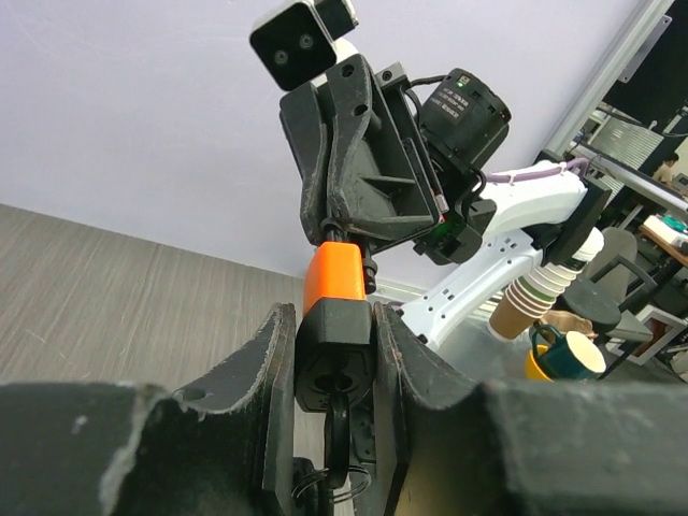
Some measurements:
camera to pixel (241, 373) distance pls
approx. 8.4cm
If I'm looking through this camera, how far away is pixel (109, 246)?
approx. 65.4cm
Report the point-to-point distance between pixel (241, 373) and pixel (41, 154).
approx. 73.9cm
Depth estimate for pixel (519, 115), please.
approx. 71.4cm
So how far away from us is pixel (97, 459) in this picture?
approx. 3.0cm
does pixel (476, 203) sit closer to the lens than pixel (41, 154) does
Reply YES or NO.
YES
Given 40cm, is pixel (48, 197) nearer the camera than that? Reply YES or NO.
NO
